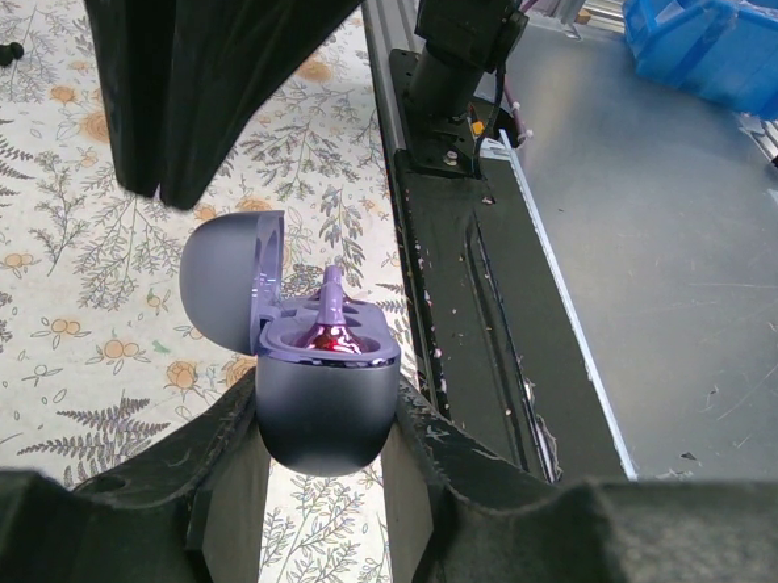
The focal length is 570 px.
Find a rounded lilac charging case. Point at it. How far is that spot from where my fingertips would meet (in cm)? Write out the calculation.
Where the fingertips would meet: pixel (325, 383), depth ≈ 14.9 cm
Rounded lilac charging case: pixel (325, 390), depth ≈ 9.7 cm
Forward = object depth - fingertip depth = 9.7 - 14.9 = -5.2 cm
Right of the fingertips ≈ 0.1 cm
Down from the fingertips ≈ -0.5 cm
Total distance = √(forward² + right² + down²) = √((-5.2)² + 0.1² + (-0.5)²) = 5.2 cm
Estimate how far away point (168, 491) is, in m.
0.07
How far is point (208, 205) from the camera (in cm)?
43.1
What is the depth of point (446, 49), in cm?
49.7
